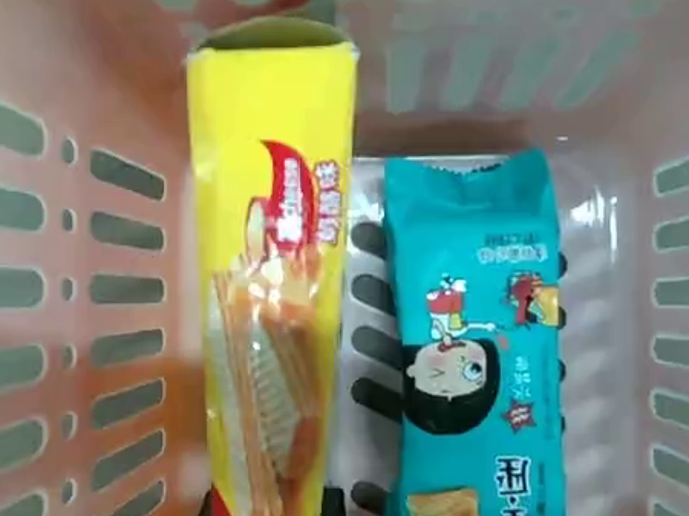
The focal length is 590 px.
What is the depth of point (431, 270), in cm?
17.2
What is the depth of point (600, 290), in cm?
19.9
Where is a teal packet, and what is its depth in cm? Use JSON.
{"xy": [473, 258], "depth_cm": 17.1}
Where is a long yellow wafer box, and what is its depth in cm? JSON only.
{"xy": [270, 81], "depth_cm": 11.1}
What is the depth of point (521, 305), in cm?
16.8
